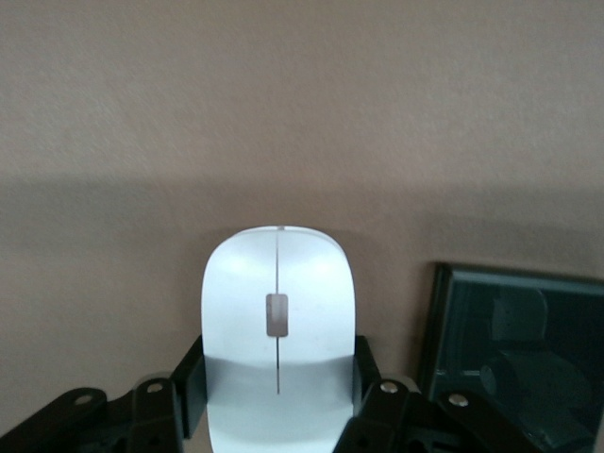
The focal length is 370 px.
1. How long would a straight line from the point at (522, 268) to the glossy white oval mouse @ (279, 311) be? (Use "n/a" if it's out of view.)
10.0 cm
